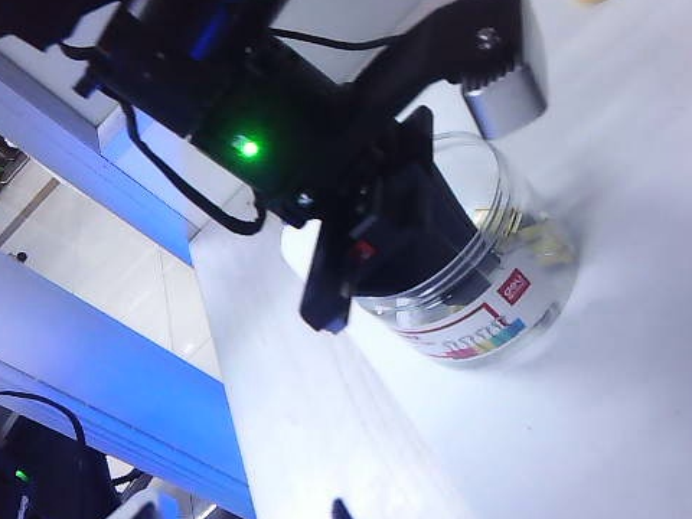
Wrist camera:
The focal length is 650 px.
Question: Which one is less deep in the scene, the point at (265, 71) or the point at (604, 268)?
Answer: the point at (265, 71)

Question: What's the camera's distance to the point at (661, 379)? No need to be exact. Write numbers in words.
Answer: two hundred sixty-five millimetres

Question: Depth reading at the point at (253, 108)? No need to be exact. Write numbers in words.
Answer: two hundred fifty-three millimetres

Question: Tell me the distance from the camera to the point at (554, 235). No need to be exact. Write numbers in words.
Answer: three hundred six millimetres

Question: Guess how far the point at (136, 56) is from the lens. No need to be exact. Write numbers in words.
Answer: two hundred forty millimetres

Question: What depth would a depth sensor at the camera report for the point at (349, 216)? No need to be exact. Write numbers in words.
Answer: two hundred fifty-six millimetres

